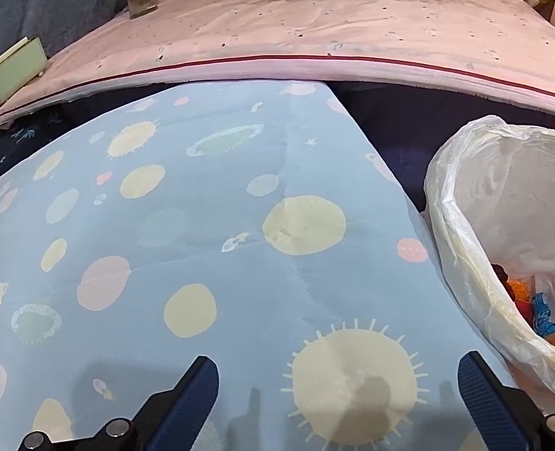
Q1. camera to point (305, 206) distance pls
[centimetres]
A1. approximately 22.8 centimetres

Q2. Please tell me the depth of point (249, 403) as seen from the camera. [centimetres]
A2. approximately 15.0 centimetres

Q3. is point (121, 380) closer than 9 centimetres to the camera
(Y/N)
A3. N

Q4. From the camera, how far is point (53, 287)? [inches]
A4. approximately 8.9 inches

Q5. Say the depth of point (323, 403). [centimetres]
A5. approximately 14.3 centimetres

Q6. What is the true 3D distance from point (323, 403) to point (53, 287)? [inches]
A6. approximately 8.8 inches

